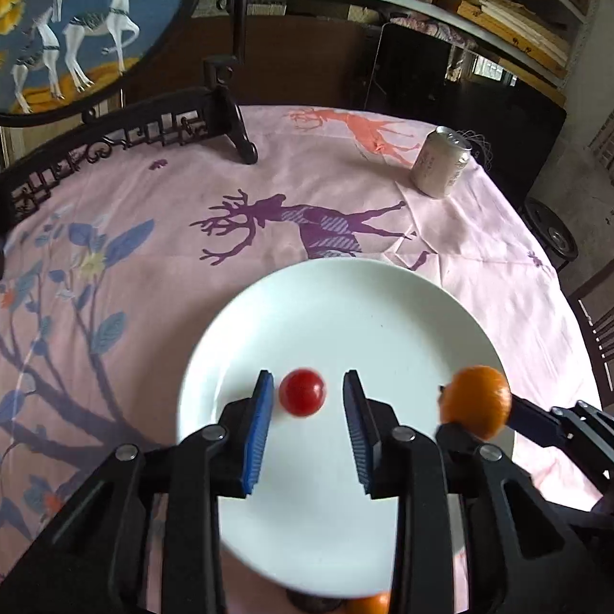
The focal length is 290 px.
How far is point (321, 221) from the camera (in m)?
0.30
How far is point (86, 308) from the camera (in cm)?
21.2
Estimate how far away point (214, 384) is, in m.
0.18
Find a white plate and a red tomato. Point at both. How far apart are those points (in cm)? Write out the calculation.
White plate: at (307, 529), depth ~ 15.5 cm
Red tomato: at (302, 389), depth ~ 17.8 cm
Difference across the image ~ 9.9 cm
Depth difference = 17.8 - 15.5 = 2.3 cm
Total distance = sqrt(difference across the image**2 + depth difference**2) = sqrt(9.9**2 + 2.3**2) = 10.2 cm
